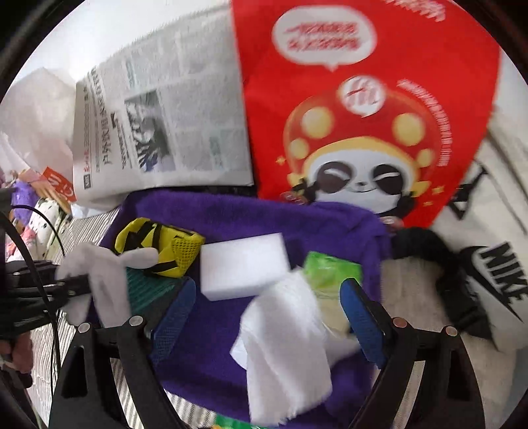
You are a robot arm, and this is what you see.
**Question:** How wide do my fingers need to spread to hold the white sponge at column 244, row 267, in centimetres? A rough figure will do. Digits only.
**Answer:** 5

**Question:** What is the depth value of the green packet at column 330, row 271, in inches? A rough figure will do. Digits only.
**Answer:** 7

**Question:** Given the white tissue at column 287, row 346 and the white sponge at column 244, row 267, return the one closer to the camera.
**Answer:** white tissue

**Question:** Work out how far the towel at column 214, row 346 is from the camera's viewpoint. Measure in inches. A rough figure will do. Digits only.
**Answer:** 6

